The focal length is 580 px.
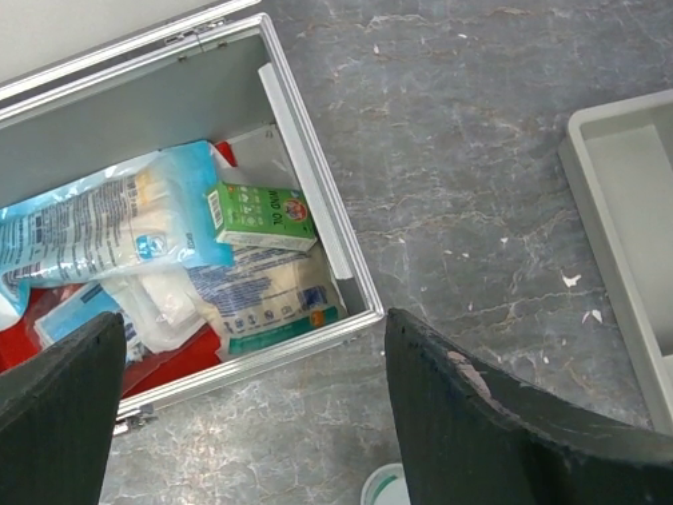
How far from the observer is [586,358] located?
1.204 ft

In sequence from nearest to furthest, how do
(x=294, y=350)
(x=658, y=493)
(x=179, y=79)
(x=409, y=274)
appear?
1. (x=658, y=493)
2. (x=294, y=350)
3. (x=179, y=79)
4. (x=409, y=274)

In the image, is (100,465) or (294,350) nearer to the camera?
(100,465)

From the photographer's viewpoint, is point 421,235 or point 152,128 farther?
point 421,235

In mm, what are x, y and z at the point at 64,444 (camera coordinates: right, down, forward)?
(-48, 34, 96)

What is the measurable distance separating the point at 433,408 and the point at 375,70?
1.086 ft

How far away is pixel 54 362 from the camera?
0.326ft

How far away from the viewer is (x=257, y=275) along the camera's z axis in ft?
1.077

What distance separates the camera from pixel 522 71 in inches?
15.98

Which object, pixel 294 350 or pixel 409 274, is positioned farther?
pixel 409 274

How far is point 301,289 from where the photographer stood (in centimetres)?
33.9

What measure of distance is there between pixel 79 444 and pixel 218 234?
22.0 centimetres

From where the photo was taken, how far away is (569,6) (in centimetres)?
41.7

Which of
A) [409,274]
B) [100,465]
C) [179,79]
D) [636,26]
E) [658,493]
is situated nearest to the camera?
[658,493]

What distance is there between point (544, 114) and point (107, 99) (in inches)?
10.94

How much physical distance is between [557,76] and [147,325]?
312 mm

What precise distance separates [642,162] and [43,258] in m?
0.374

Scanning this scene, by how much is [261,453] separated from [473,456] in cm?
28.0

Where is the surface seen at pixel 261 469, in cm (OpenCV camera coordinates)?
(-4.6, 13.1, 34.5)

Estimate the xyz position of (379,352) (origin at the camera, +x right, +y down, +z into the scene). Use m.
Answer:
(0.025, 0.061, 0.363)

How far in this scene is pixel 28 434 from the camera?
0.081 m

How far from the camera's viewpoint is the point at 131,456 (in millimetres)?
343

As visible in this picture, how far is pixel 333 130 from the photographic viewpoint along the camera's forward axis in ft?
1.288
